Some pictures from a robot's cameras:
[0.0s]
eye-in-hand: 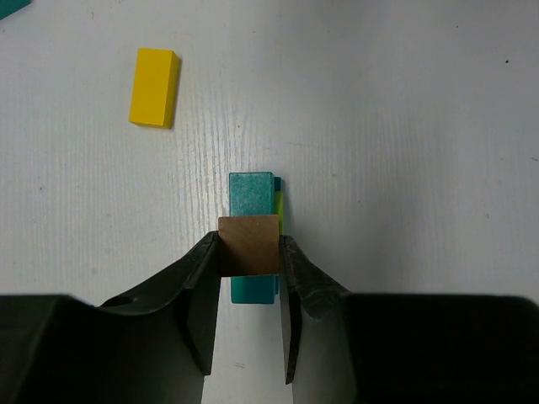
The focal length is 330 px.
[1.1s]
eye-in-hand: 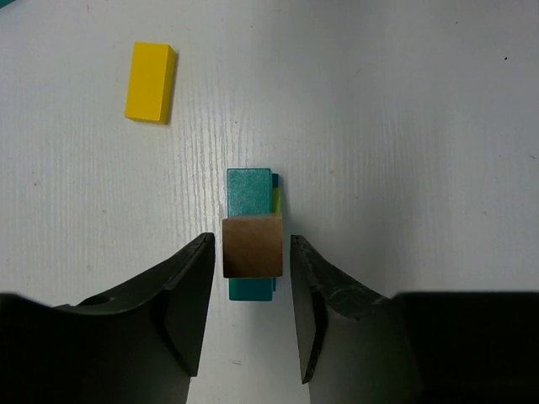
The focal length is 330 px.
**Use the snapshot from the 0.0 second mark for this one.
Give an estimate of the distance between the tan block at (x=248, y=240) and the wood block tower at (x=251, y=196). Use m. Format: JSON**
{"result_m": 0.052}

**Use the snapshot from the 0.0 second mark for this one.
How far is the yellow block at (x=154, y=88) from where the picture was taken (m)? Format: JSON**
{"result_m": 0.217}

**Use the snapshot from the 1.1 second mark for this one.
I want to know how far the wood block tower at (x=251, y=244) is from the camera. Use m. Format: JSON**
{"result_m": 0.135}

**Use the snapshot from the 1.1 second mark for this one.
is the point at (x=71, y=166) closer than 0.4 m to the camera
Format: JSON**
{"result": true}

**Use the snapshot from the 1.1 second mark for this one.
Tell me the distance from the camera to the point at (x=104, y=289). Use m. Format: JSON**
{"result_m": 0.229}

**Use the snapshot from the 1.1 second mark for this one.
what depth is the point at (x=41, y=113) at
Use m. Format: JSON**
{"result_m": 0.231}

